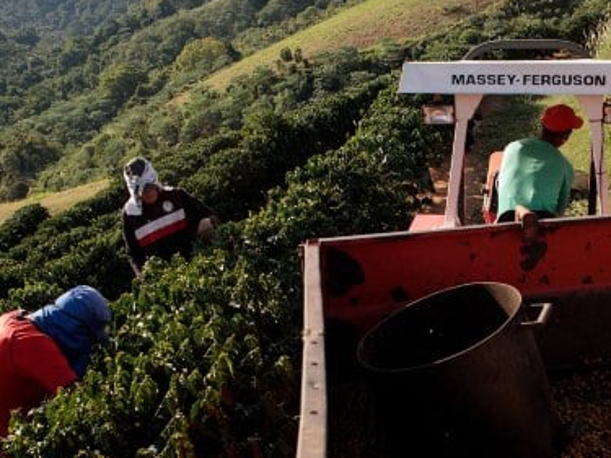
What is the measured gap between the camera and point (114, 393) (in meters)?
3.61

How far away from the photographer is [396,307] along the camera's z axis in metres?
3.98

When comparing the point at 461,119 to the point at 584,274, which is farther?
the point at 461,119

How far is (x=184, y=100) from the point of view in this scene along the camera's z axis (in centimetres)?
5606

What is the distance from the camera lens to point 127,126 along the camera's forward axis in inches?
2314

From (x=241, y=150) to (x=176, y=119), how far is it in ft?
107

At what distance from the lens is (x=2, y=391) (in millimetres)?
4420

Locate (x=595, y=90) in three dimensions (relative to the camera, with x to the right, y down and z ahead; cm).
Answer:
(159, -77, 430)

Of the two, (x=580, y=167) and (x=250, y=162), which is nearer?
(x=580, y=167)

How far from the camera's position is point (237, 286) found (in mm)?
4576

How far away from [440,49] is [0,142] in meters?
59.2

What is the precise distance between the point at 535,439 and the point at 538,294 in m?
1.08

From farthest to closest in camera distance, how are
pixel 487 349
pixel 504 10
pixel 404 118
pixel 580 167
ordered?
pixel 504 10
pixel 404 118
pixel 580 167
pixel 487 349

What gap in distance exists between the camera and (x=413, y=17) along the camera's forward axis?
44532mm

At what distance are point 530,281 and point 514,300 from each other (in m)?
0.82

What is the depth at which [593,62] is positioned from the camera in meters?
4.28

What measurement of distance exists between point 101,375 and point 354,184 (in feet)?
15.7

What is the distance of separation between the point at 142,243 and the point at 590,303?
3.95 meters

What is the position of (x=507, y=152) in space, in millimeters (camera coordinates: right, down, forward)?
(1251, -477, 4924)

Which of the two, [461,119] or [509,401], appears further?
[461,119]

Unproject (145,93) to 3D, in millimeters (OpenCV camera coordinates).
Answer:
(-15192, -13232, 82780)

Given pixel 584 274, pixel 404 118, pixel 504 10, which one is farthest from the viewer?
pixel 504 10

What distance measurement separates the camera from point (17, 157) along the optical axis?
64.5m
